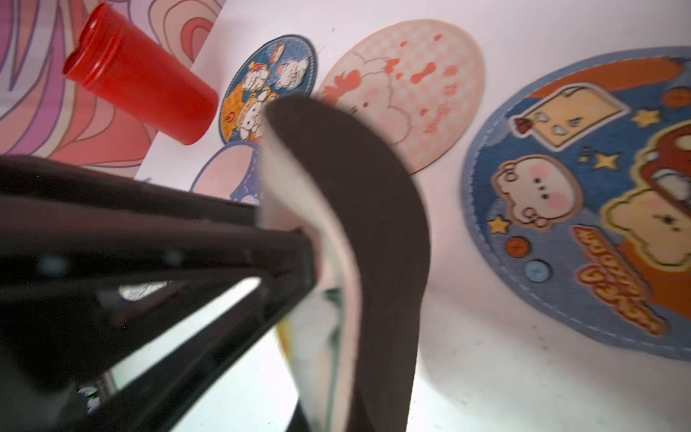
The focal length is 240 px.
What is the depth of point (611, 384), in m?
0.133
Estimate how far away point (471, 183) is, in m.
0.193
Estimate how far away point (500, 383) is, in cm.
15.3
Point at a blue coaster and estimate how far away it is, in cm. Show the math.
Position in the image: (577, 180)
Edge pixels: (576, 63), (576, 329)
Size in the image = 329 - 63 = 266 px
Real size ≈ 17.9 cm
Distance from the camera = focal length · real size / size in the image = 240 · 17.9 / 266 = 16.2 cm
